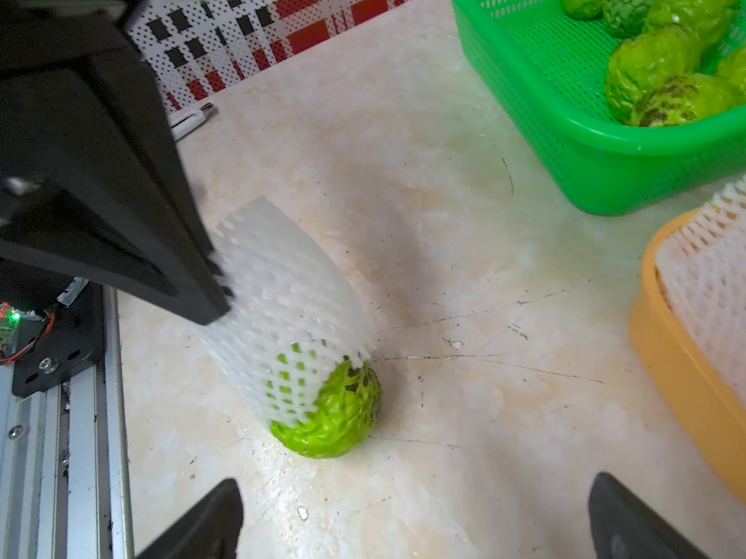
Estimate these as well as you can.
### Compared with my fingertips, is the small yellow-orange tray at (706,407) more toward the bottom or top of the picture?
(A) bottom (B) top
B

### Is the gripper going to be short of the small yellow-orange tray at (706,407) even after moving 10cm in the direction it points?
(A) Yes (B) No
B

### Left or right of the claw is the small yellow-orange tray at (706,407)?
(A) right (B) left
A

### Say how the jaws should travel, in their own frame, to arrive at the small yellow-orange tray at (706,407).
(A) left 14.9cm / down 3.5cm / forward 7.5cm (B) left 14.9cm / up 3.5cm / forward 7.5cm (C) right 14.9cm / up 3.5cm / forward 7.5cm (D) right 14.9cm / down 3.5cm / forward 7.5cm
D

